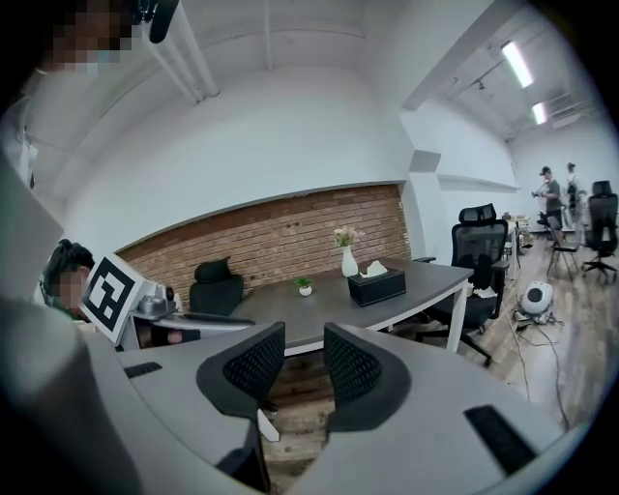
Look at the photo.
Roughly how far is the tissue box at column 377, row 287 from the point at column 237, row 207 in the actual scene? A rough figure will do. 108 cm.
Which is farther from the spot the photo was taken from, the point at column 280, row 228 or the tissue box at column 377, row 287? The point at column 280, row 228.
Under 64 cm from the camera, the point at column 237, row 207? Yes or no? No.
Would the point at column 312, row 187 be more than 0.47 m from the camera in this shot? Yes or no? Yes.
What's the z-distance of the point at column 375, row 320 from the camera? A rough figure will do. 42 cm.
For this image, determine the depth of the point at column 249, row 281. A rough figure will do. 116 cm.
